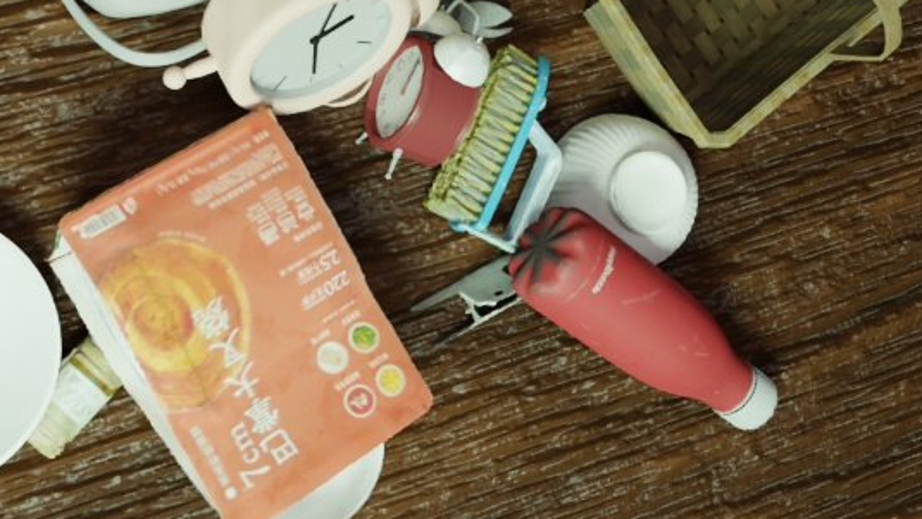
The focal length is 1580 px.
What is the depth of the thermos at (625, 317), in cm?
111.2
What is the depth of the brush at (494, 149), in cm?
111.6
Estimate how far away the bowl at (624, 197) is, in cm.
113.7
